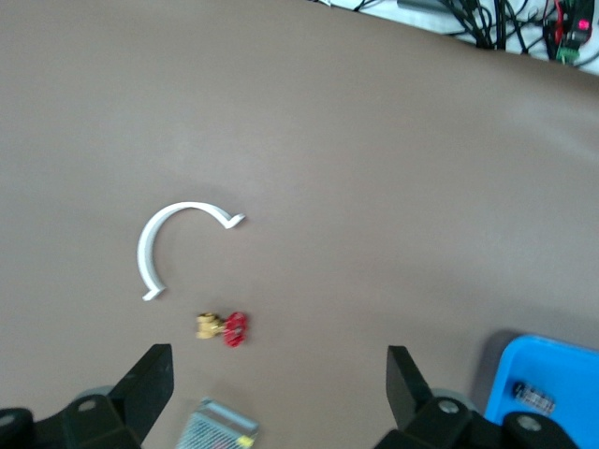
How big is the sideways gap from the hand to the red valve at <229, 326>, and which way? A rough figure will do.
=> 0.10 m to the left
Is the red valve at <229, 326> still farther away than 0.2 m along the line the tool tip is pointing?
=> yes
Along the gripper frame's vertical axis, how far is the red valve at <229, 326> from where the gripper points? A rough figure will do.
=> 0.11 m down
